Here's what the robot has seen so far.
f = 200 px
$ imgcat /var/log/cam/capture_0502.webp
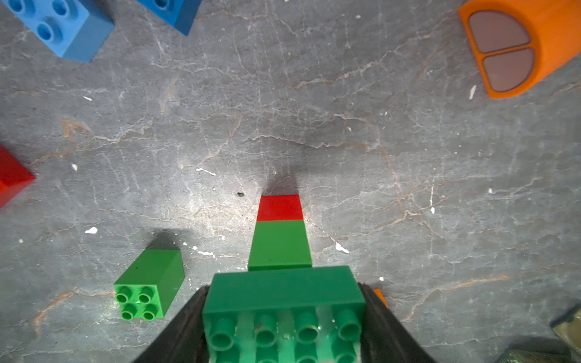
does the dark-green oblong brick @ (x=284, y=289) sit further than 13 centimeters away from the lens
No.
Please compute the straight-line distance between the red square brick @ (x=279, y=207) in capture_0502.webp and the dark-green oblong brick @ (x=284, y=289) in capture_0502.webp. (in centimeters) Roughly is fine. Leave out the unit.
7
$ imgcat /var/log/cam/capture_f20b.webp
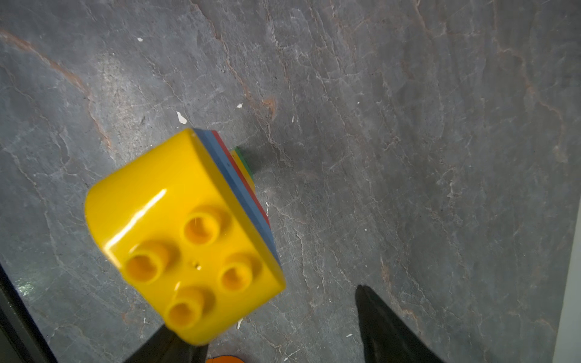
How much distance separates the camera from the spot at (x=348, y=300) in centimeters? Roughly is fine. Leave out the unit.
26
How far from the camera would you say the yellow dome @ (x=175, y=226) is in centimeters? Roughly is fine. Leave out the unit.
5
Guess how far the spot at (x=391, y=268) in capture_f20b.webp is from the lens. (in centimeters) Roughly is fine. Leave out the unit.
27
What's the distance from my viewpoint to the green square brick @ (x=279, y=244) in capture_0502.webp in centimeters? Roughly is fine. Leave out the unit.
11
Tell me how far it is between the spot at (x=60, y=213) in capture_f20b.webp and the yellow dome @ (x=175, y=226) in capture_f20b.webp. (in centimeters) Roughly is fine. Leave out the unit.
22
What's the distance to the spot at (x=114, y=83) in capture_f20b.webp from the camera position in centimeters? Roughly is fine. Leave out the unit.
17
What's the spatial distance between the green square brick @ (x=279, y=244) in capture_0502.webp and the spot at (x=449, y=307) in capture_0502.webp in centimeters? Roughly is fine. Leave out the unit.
22
